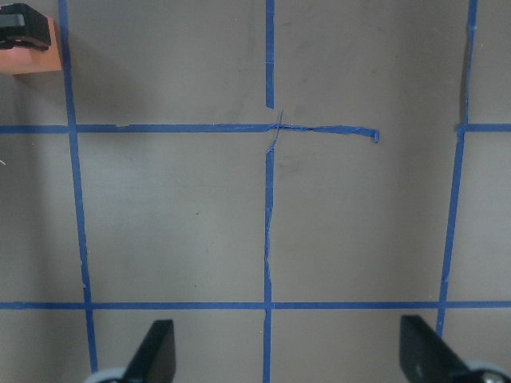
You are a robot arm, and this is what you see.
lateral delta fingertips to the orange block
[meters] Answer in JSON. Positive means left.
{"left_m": 0.262}
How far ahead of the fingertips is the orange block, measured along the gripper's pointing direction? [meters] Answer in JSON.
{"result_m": 0.245}
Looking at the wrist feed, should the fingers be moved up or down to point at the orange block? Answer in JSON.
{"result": "up"}
